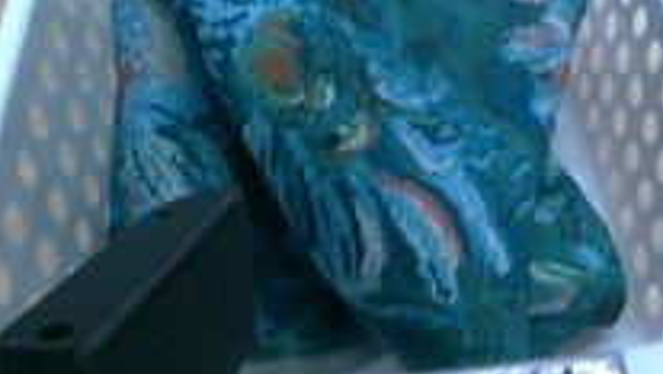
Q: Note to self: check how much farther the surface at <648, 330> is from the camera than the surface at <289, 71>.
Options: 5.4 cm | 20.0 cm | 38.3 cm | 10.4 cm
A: 5.4 cm
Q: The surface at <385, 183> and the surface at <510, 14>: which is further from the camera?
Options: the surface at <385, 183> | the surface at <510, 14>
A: the surface at <510, 14>
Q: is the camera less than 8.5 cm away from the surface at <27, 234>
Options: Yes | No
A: No
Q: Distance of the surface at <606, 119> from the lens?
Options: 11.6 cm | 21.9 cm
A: 21.9 cm
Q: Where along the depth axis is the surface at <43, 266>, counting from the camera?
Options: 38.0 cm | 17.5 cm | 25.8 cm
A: 17.5 cm
